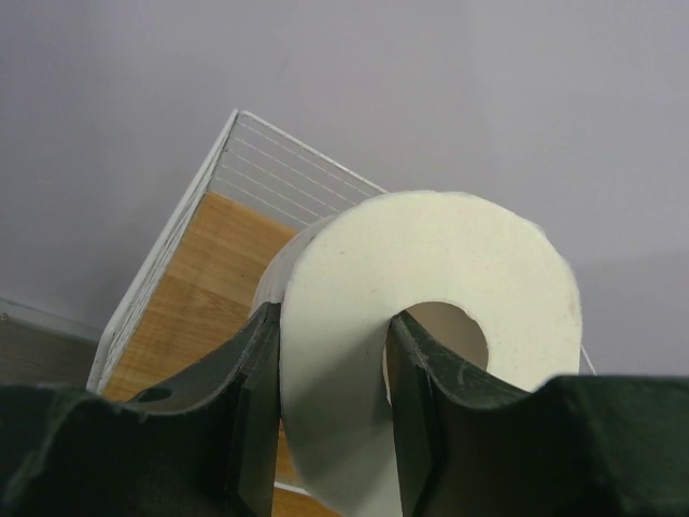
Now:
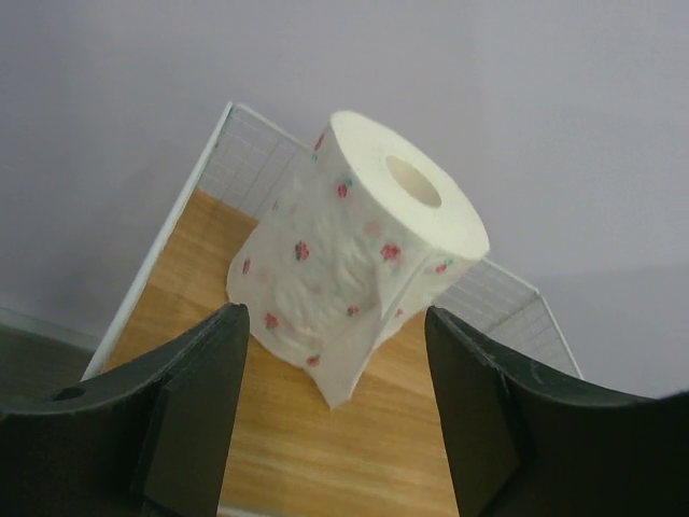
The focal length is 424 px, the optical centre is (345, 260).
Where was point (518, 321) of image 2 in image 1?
hidden
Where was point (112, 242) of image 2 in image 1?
[144, 249]
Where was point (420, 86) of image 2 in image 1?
[421, 84]
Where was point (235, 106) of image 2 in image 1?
[240, 113]
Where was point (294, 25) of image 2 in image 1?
[297, 36]
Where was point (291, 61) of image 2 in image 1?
[296, 70]
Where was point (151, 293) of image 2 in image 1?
[168, 283]
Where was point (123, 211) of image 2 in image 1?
[152, 219]
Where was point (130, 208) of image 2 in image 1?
[159, 216]
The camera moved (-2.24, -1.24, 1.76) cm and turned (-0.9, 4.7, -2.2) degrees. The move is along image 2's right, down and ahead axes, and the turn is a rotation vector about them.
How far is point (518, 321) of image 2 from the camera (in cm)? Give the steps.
In image 1: hidden, so can't triangulate
Estimated depth ≈ 37.7 cm
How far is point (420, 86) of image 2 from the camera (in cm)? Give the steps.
In image 1: (421, 84)
Lens distortion: small
Corrected for the turn = (421, 84) rotated by (0.9, -4.7, 2.2) degrees = (393, 81)
Parallax in x = 393 - 420 = -27 px
Pixels from centre = 393 - 345 = 48 px
Depth = (focal length · move right - pixels from centre · move ahead) / parallax = (424 · (-2.24) - 48 · 1.76) / (-27) = (-949.76 - 84.48) / (-27) = -1034.24 / (-27) = 38.3 cm
